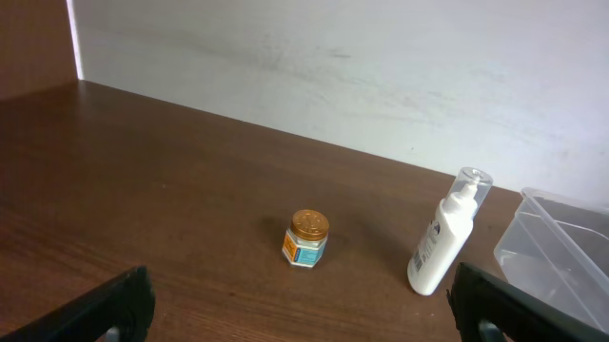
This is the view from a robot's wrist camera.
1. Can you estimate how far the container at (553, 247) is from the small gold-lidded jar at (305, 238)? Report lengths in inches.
Estimated: 9.8in.
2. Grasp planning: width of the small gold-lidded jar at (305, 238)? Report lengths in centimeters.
Something like 4.1cm.
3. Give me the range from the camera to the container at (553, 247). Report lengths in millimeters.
Around 307mm.
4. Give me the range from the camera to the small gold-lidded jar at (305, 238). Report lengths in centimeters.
Looks like 30.2cm.
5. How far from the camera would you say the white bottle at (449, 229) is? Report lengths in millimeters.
Looks like 281mm.
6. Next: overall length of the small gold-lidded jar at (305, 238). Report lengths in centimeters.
6.0cm, roughly.
